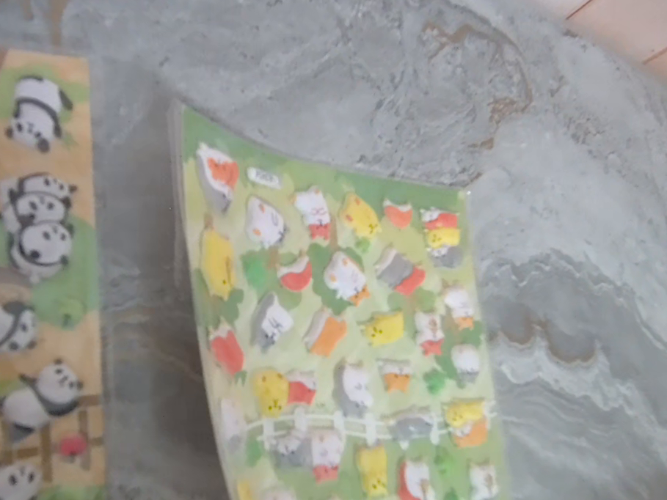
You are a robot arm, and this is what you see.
pixel x=484, y=377 distance from viewpoint (centimetres) ... 14.1
farther of pixel x=639, y=263 and pixel x=225, y=250 ... pixel x=639, y=263
the animal sheet @ x=351, y=389 depth estimate (centimetres) ... 11.2
real distance pixel x=225, y=250 to the animal sheet @ x=351, y=389 (centimetres) ... 4.1
